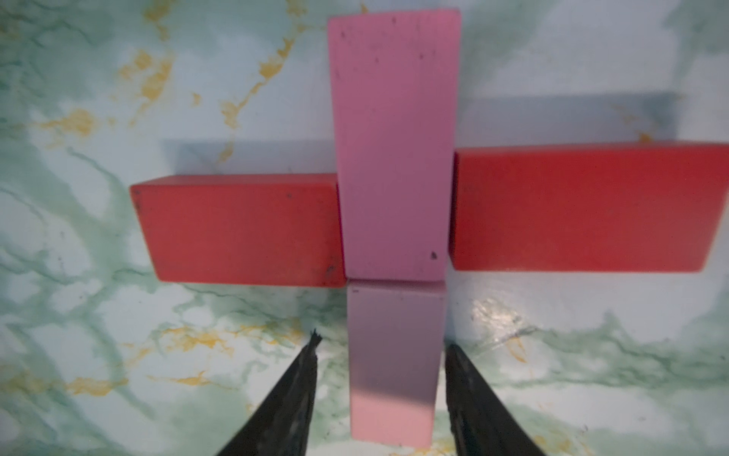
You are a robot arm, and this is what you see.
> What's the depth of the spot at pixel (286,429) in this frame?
7.0 centimeters, roughly.
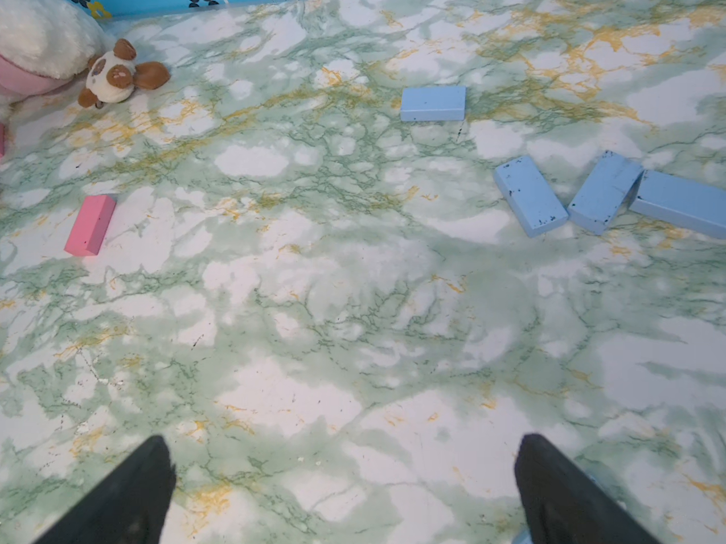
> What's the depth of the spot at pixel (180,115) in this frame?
42.8 centimeters, roughly.
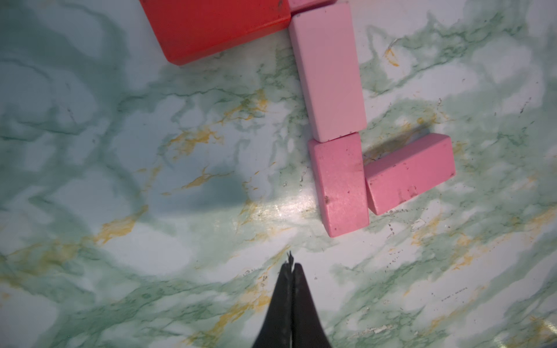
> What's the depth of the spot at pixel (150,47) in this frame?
9.8 centimeters, roughly.
